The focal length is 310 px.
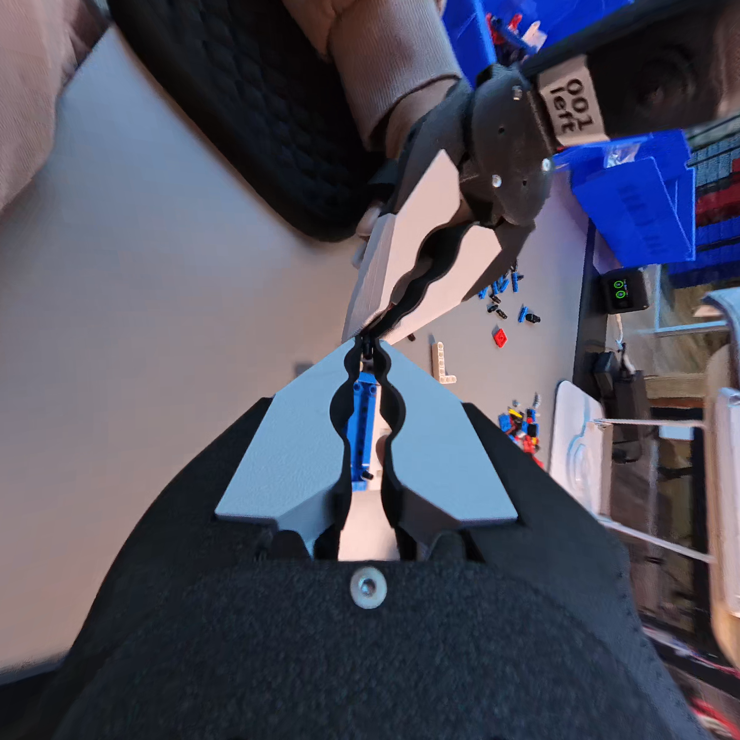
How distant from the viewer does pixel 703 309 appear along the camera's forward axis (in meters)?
0.42

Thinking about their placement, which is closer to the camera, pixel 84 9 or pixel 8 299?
pixel 8 299

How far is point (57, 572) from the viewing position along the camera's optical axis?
0.465 ft

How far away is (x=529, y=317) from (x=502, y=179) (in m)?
0.28

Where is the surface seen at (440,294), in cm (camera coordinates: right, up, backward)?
(3.7, 4.0, -16.4)

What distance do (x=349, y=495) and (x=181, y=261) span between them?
0.17m

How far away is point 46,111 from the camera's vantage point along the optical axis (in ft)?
0.43

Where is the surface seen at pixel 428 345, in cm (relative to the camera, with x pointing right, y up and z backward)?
(5.5, 2.4, -29.5)

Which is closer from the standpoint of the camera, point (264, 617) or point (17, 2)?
point (264, 617)

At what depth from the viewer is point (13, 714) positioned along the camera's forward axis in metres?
0.12

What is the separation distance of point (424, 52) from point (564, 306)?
39.8cm

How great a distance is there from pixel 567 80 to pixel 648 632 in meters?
0.62

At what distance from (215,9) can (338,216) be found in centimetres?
12.3

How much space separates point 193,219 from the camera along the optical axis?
18.2cm

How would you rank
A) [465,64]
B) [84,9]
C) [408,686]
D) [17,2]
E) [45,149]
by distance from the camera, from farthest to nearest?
[465,64], [84,9], [45,149], [17,2], [408,686]

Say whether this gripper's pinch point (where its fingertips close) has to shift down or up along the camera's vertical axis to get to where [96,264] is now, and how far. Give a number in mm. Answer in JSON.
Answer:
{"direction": "up", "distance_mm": 38}

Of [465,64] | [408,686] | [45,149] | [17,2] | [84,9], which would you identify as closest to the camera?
[408,686]

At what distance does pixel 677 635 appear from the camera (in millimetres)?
403

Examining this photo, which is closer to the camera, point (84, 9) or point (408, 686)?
point (408, 686)

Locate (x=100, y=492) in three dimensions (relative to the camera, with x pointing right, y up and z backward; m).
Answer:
(-0.132, -0.060, -0.152)

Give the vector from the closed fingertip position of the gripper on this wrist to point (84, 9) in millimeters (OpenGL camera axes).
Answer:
(-148, 172, -8)

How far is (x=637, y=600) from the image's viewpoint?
245.4cm

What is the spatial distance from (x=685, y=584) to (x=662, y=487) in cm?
86.9

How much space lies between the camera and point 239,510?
0.07m

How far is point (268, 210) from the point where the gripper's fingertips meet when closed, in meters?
0.13

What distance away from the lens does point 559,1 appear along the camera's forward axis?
40.3 cm

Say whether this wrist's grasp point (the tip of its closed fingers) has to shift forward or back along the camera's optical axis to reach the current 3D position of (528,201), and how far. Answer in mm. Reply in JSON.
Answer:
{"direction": "forward", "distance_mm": 22}
